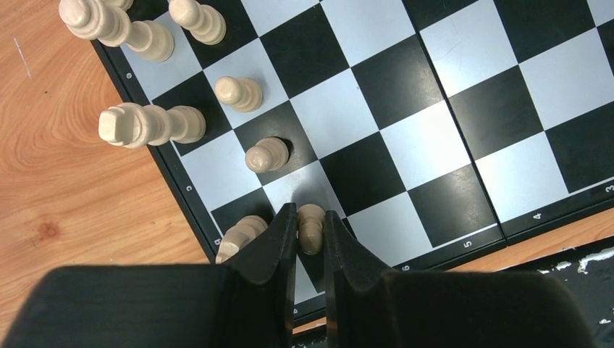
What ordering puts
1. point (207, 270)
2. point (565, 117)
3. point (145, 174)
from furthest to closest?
point (145, 174), point (565, 117), point (207, 270)

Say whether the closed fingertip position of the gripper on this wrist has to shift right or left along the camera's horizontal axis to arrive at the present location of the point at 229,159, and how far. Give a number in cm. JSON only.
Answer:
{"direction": "left", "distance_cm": 4.1}

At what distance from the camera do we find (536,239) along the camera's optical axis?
160 mm

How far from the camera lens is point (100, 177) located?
0.608 ft

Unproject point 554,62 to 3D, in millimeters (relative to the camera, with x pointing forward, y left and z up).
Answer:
(131, -103, 49)

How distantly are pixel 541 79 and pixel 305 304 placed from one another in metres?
0.154

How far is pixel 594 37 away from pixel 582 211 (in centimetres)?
7.4

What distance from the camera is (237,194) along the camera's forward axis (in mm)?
159

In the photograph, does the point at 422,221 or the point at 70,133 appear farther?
the point at 70,133

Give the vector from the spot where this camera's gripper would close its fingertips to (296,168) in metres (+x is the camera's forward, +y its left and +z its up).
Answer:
(0.004, 0.007, 0.023)

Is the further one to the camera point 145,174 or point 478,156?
point 145,174

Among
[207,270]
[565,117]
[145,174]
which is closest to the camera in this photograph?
[207,270]

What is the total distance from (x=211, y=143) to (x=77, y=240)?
4.68 inches

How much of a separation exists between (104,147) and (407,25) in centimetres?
17.7

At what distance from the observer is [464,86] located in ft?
0.450

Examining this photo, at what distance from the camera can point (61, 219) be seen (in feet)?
0.635

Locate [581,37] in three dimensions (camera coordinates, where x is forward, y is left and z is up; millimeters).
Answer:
(128, -112, 58)

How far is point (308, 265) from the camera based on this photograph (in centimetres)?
16.1

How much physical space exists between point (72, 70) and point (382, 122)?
0.576 ft

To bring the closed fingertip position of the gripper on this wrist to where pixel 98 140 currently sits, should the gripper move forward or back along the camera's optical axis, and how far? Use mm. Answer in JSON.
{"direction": "forward", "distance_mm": 32}

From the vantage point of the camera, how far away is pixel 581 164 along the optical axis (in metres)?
0.137

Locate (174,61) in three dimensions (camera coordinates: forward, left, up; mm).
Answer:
(151, 67, 56)

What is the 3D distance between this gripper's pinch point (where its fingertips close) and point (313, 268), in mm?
31

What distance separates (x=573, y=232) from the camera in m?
0.158

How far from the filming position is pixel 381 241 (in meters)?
0.155

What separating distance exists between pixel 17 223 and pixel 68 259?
4.0 centimetres

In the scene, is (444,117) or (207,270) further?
(444,117)
